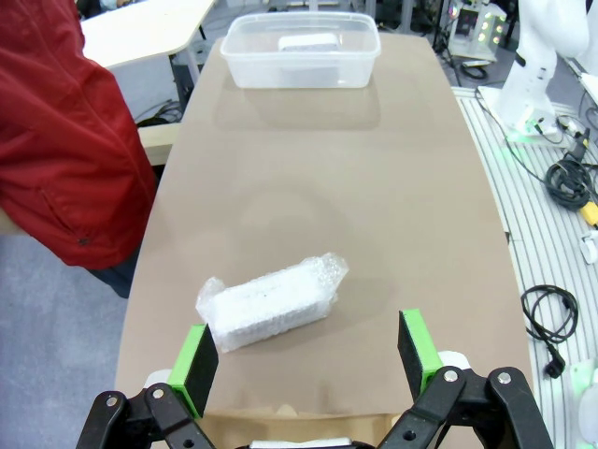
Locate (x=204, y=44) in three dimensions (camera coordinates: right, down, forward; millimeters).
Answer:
(-799, -1516, 2404)

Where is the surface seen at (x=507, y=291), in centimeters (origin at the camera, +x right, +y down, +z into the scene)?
(31.5, 9.3, 44.9)

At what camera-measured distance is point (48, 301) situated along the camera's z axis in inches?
56.36

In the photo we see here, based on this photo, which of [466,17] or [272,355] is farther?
[466,17]

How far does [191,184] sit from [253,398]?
0.370m

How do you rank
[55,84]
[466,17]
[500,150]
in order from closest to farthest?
[55,84] → [500,150] → [466,17]

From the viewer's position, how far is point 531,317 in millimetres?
534

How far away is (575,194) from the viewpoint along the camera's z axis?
2.182ft

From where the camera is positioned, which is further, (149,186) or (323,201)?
(149,186)

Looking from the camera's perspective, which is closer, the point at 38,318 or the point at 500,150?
the point at 500,150

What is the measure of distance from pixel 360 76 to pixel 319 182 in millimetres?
273

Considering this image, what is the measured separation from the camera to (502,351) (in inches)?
15.94

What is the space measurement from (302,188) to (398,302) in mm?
240

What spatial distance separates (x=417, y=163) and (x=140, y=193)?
22.11 inches

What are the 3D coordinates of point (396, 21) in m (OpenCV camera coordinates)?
(0.820, -1.809, 2.485)

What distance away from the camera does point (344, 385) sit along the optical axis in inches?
15.77

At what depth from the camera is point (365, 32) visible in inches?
26.58

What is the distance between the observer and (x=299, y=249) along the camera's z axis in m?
0.502

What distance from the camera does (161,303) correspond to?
1.521 feet

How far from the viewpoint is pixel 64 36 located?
394 mm

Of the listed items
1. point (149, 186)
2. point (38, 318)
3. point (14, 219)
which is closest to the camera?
point (14, 219)

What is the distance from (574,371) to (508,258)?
1.046ft

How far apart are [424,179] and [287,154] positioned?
0.246 m
